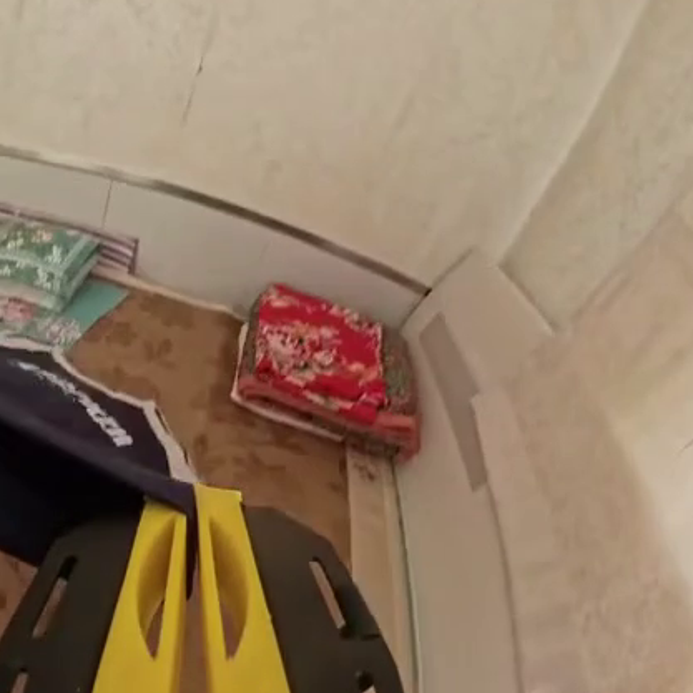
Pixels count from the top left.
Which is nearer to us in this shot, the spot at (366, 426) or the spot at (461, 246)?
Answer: the spot at (366, 426)
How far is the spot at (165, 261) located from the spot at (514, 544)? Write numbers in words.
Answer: one hundred forty-one centimetres
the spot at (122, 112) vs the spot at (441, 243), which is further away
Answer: the spot at (441, 243)
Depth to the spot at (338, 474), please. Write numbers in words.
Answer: one hundred twenty-nine centimetres
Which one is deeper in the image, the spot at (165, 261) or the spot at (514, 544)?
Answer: the spot at (165, 261)
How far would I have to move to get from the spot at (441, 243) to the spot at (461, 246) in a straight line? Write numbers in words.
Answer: seven centimetres
